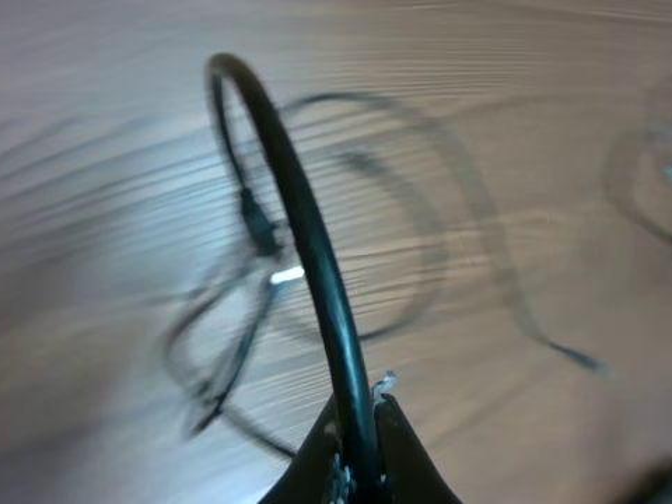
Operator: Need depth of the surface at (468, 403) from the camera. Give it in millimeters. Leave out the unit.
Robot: 429
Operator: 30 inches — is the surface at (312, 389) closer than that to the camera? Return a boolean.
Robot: true
